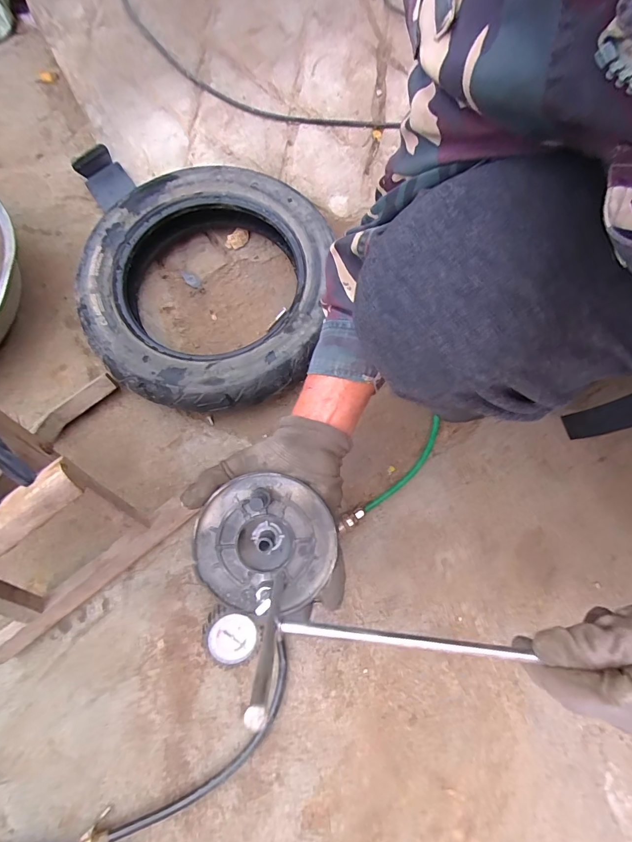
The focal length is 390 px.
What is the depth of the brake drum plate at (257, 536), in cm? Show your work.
Edges: (192, 545), (339, 545)
Real size ≈ 13.8 cm
Apparent size = 339 − 192 = 147 px
Distance from the camera = focal length × real size ÷ apparent size = 390 × 13.8 ÷ 147 = 36.6 cm
